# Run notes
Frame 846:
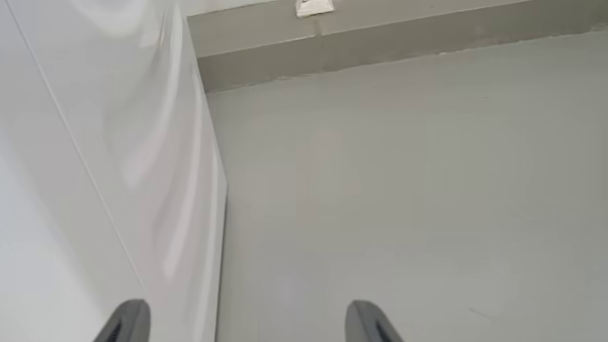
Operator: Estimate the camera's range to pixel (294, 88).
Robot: About 92.2 centimeters
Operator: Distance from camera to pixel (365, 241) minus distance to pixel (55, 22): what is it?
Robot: About 36.7 centimeters
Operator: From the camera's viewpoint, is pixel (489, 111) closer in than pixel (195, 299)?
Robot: No
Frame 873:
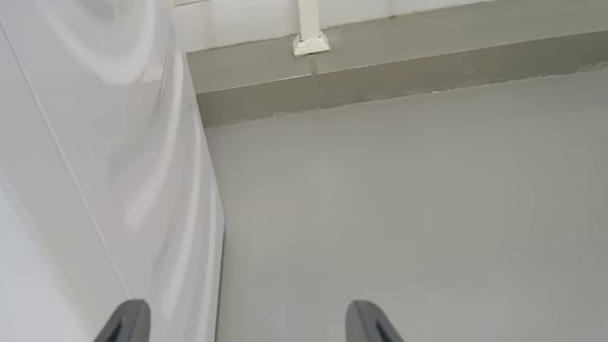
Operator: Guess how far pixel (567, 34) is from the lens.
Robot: About 94.8 centimeters
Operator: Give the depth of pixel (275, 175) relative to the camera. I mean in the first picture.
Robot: About 73.3 centimeters
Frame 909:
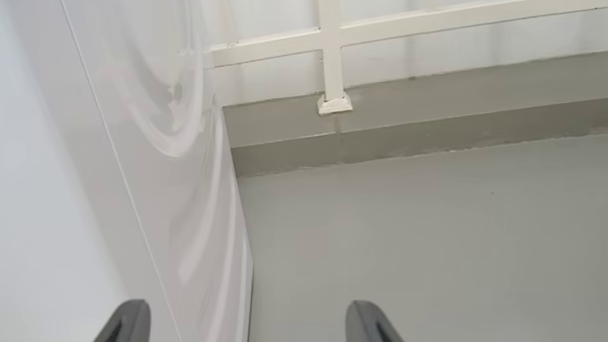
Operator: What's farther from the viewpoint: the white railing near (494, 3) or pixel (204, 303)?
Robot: The white railing near (494, 3)
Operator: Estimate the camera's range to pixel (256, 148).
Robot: About 101.0 centimeters
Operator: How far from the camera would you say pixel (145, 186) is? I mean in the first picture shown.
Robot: About 34.5 centimeters
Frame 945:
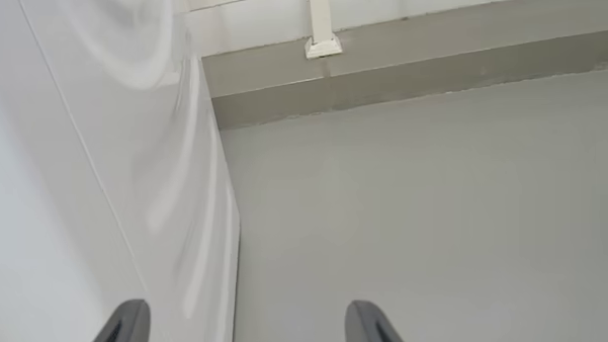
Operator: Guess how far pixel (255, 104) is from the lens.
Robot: About 96.8 centimeters
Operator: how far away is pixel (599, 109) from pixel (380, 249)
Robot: About 44.8 centimeters
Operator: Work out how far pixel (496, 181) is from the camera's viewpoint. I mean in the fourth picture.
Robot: About 73.6 centimeters
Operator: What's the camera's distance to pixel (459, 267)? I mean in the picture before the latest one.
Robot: About 72.7 centimeters
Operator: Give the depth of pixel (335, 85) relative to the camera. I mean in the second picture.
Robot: About 96.5 centimeters
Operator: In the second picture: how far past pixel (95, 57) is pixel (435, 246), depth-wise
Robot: About 33.9 centimeters
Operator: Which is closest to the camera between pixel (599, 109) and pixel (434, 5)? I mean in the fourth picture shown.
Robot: Pixel (599, 109)
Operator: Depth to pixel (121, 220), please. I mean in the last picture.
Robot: About 27.8 centimeters
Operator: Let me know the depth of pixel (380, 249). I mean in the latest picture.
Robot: About 65.5 centimeters
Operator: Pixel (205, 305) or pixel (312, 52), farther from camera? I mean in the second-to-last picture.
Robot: Pixel (312, 52)
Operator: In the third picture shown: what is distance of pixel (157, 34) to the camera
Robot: About 36.5 centimeters
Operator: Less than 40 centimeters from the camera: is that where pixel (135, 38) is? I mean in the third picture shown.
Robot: Yes
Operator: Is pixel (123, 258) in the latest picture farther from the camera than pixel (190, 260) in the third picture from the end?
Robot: No
